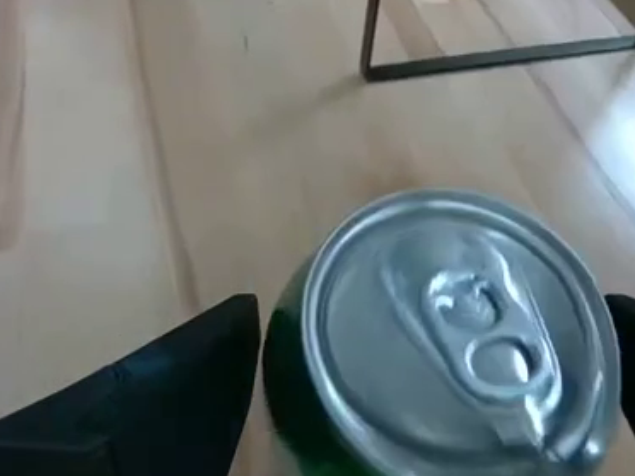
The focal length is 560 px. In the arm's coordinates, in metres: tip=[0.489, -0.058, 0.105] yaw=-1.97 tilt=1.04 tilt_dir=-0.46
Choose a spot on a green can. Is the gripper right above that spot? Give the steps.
Green can: pixel (436, 352)
Going straight down, the gripper lands at: (443, 322)
Offset right in the image ≈ -0.005 m
Offset up in the image ≈ -0.016 m
Image right, in the arm's axes = (cos(yaw), sin(yaw)) = (cos(-1.97), sin(-1.97)) = (-0.389, -0.921)
Image up, in the arm's axes = (-sin(yaw), cos(yaw)) = (0.921, -0.389)
Move = offset right · image right + offset up · image up = -0.005 · (-0.389, -0.921) + (-0.016) · (0.921, -0.389) = (-0.013, 0.011) m
New position = tip + move = (0.489, -0.058) + (-0.013, 0.011) = (0.476, -0.047) m
Distance to move = √((-0.013)² + 0.011²) = 0.017 m
Lined up (within 0.02 m)? 0.017 < 0.02, so yes
